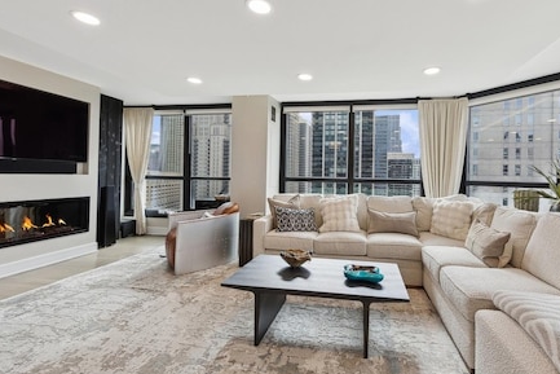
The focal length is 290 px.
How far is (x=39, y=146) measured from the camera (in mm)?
3971

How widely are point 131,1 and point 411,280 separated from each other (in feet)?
10.5

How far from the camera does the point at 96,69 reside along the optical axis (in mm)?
3672

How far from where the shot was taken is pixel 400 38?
2.05 meters

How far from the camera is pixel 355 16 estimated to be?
5.89ft

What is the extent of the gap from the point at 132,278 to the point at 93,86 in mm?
2826

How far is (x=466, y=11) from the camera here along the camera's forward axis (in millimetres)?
1585

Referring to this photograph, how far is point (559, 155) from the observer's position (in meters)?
2.73

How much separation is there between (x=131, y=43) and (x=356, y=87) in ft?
7.63

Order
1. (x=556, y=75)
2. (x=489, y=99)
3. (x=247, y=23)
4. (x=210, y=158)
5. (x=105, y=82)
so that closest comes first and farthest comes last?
1. (x=247, y=23)
2. (x=556, y=75)
3. (x=489, y=99)
4. (x=105, y=82)
5. (x=210, y=158)

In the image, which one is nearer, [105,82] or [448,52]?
[448,52]

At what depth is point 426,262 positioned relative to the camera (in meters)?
2.56

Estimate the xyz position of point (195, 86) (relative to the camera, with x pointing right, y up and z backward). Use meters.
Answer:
(-1.02, 1.31, -3.88)

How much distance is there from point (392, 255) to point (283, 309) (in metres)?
1.20

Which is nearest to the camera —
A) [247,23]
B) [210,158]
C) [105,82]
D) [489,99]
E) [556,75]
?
[247,23]

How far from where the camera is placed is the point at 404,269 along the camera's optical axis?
2785 millimetres

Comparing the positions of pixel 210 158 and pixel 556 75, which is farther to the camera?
pixel 210 158

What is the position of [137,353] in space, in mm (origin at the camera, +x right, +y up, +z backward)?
(-851, -1039, -2047)

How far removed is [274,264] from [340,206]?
1410mm

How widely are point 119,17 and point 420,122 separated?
3611 millimetres

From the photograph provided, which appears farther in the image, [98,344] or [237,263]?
[237,263]

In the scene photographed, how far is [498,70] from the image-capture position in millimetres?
2571

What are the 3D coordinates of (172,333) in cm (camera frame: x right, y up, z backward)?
(-72, -103, -226)
